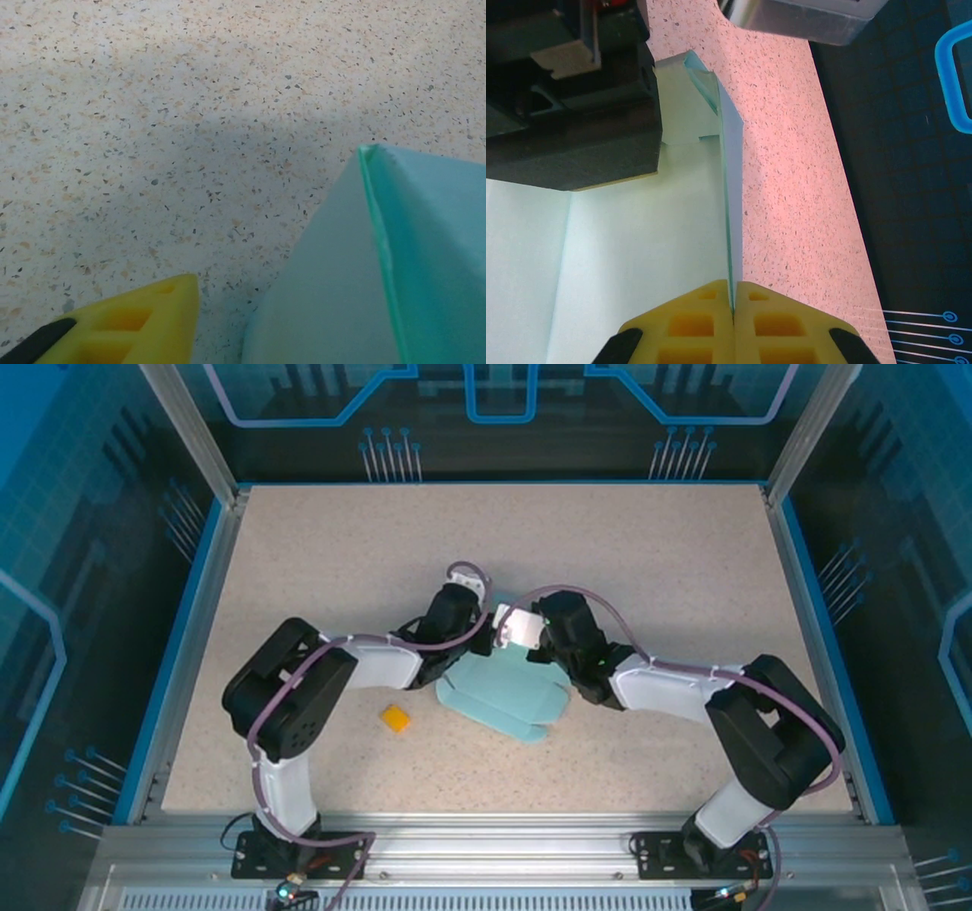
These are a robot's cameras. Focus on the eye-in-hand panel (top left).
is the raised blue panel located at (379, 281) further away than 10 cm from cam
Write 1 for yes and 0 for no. 0
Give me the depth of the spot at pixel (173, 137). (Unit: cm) About 15.8 cm
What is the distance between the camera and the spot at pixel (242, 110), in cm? About 17.4 cm
